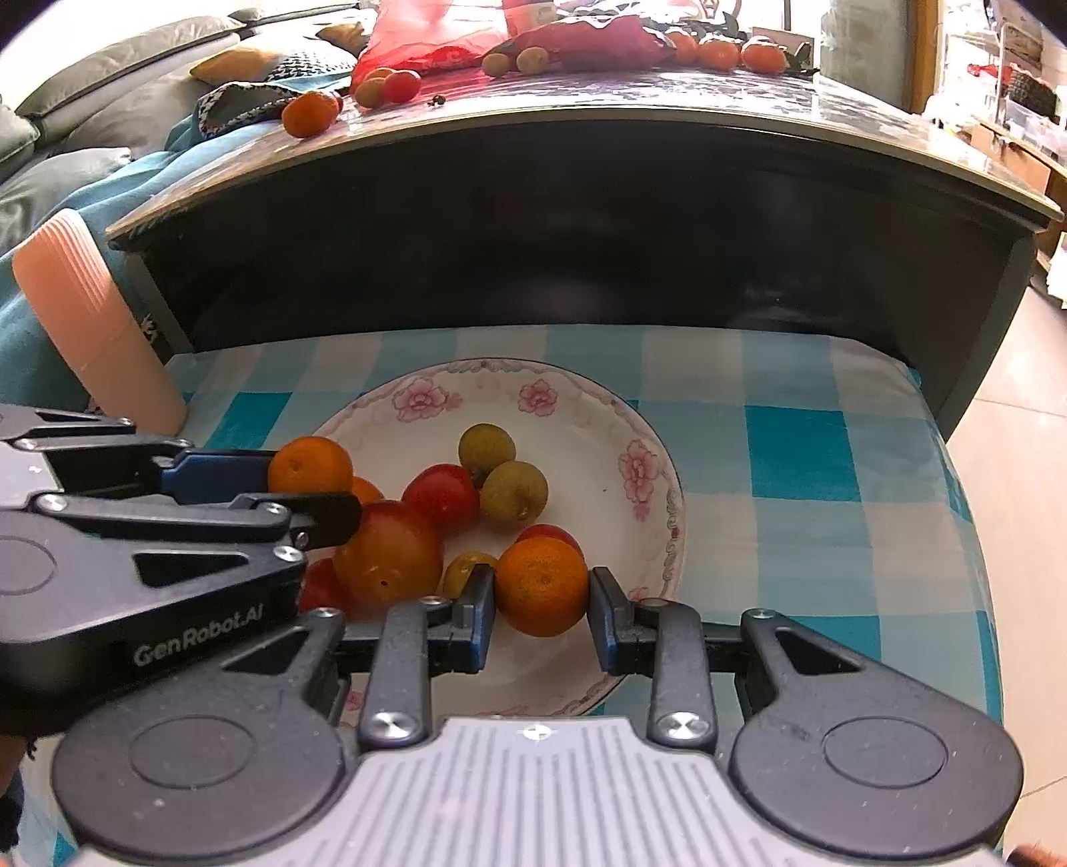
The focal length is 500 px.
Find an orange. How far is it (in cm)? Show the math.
Pixel: (542, 579)
Edges: (541, 536), (541, 636)
Apparent span = 636 - 536 = 100 px
Real span ≈ 2.9 cm
Distance from the camera = focal length · real span / apparent span = 500 · 2.9 / 100 = 14.5 cm
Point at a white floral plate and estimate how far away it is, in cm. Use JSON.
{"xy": [605, 465], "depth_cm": 21.5}
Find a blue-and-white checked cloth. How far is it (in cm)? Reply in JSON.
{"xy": [827, 510], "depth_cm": 19.8}
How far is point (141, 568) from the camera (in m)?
0.069
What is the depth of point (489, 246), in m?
0.252
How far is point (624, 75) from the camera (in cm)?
27.8
